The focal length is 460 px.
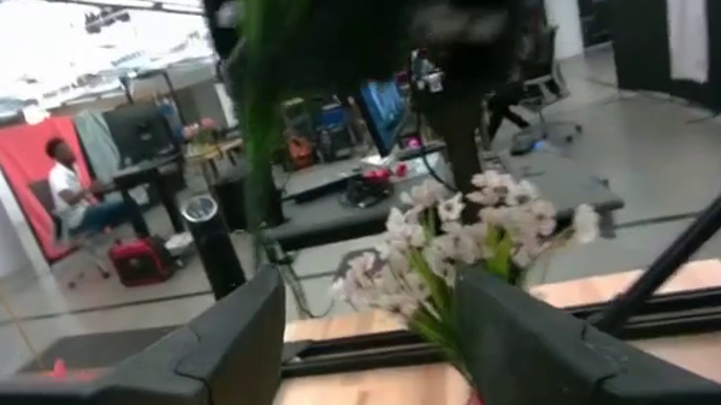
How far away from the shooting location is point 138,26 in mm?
4692

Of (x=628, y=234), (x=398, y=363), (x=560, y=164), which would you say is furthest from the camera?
(x=628, y=234)

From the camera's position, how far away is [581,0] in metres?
4.935

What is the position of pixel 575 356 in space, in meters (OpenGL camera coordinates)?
(0.030, -0.022, -0.066)

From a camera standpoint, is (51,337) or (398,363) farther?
(51,337)

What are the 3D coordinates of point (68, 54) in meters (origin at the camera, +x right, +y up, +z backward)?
(-3.091, 1.569, -4.627)

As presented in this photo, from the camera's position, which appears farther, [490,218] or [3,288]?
[3,288]

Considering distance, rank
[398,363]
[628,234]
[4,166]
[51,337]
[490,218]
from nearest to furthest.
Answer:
[490,218] < [398,363] < [628,234] < [51,337] < [4,166]

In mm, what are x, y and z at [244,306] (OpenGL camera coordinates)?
(-21, -19, -81)

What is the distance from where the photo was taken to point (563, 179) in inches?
44.40

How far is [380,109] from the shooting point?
3.372 feet

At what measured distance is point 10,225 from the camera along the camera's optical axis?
16.092 feet

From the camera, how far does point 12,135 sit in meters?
4.564

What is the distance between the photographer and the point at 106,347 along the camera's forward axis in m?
2.822

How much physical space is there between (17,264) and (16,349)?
233.9 cm

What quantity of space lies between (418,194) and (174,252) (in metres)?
3.714

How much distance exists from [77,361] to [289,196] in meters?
2.417

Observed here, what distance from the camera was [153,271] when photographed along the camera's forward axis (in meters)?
3.675

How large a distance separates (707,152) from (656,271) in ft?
11.396

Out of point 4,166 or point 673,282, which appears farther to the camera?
point 4,166

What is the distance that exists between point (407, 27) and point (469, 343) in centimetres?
16.7

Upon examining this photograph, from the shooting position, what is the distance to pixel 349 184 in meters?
1.142

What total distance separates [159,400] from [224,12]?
0.862 feet
